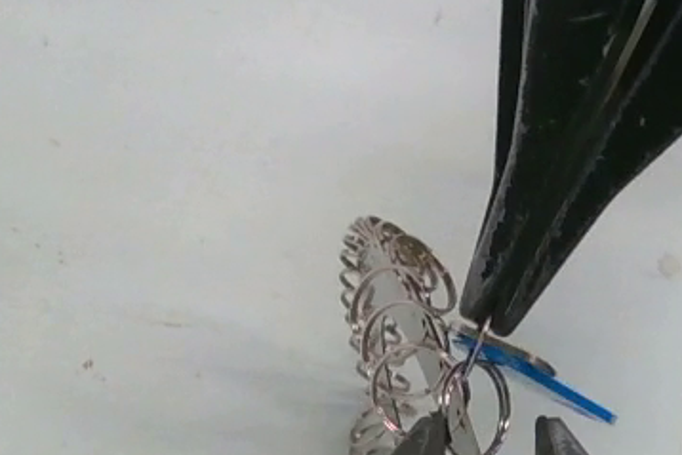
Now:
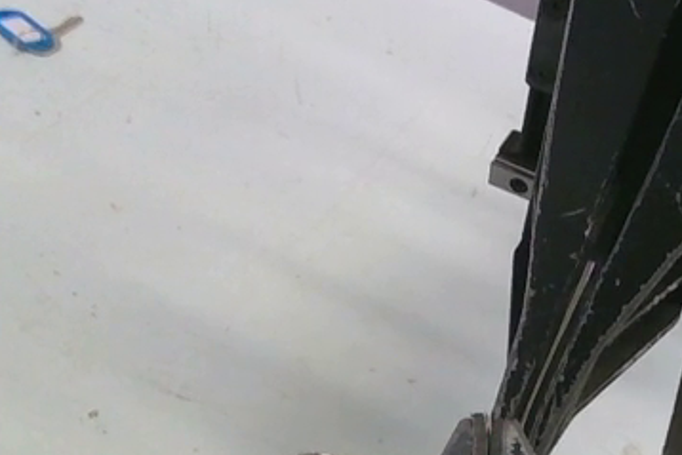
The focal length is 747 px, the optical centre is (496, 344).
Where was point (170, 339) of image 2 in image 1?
[146, 267]
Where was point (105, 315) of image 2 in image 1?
[74, 259]
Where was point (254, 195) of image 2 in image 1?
[197, 88]
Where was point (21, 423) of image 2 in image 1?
[20, 391]
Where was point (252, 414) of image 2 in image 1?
[247, 323]
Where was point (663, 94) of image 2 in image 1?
moved
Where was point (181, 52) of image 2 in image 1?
out of view
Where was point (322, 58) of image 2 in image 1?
out of view
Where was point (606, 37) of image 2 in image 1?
moved
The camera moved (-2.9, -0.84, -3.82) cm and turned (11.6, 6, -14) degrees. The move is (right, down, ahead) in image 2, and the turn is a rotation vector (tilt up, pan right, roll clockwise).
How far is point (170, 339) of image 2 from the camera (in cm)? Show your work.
Match in image 1: (146, 267)
Lens distortion: small
Corrected for the turn = (146, 267) rotated by (-11.6, -6, 14) degrees = (63, 321)
Parallax in x = 63 - 170 = -107 px
Pixels from centre = 63 - 496 = -433 px
Depth = (focal length * move right - pixels from centre * move ahead) / parallax = (747 * (-2.9) - (-433) * (-3.82)) / (-107) = (-2166.3 - 1654.06) / (-107) = -3820.36 / (-107) = 35.7 cm
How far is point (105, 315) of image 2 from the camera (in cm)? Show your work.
Match in image 1: (74, 259)
Lens distortion: small
Corrected for the turn = (74, 259) rotated by (-11.6, -6, 14) degrees = (-10, 294)
Parallax in x = -10 - 105 = -115 px
Pixels from centre = -10 - 496 = -506 px
Depth = (focal length * move right - pixels from centre * move ahead) / parallax = (747 * (-2.9) - (-506) * (-3.82)) / (-115) = (-2166.3 - 1932.92) / (-115) = -4099.22 / (-115) = 35.6 cm
